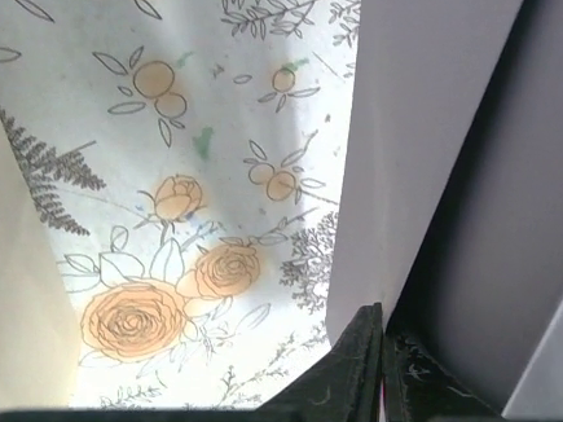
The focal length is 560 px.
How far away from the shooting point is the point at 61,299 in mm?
216

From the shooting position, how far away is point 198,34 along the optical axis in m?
0.19

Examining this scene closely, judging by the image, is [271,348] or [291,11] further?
[271,348]

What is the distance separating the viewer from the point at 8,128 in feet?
0.62

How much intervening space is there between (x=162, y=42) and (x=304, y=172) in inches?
2.76

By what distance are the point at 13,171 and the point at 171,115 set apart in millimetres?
50

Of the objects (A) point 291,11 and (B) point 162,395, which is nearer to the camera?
(A) point 291,11

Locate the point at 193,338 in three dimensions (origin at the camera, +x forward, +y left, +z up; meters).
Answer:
(0.250, 0.037, -0.056)

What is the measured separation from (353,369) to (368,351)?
1.0 centimetres

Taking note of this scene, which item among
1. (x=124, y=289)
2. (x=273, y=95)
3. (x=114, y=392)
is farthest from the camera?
(x=114, y=392)

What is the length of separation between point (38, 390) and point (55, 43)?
4.22 inches

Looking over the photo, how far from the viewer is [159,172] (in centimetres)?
20.9

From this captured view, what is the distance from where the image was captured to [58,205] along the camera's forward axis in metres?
0.20

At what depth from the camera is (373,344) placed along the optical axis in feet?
0.36

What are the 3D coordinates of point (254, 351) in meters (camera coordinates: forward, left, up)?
(0.264, 0.012, -0.066)

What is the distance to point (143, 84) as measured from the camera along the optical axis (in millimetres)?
192

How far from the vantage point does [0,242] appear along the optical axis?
18.4cm

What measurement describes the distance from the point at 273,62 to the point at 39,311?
115 mm

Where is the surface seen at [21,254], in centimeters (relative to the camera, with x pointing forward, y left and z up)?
(19.3, 8.0, -1.4)

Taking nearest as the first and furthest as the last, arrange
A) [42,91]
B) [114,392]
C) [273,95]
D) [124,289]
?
[42,91] → [273,95] → [124,289] → [114,392]

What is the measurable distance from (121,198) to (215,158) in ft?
0.12

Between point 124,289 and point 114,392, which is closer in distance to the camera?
point 124,289

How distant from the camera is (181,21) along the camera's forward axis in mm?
186
